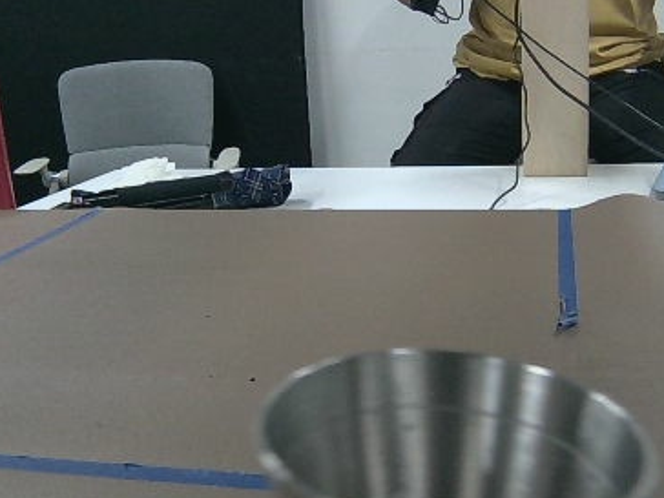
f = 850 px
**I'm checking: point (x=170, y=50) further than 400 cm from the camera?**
no

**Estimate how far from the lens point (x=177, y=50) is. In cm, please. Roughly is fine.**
251

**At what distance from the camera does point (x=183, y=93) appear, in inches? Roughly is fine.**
96

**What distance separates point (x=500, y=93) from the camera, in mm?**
1584

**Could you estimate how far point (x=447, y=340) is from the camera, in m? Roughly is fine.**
0.43

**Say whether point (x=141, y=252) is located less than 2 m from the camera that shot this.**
yes

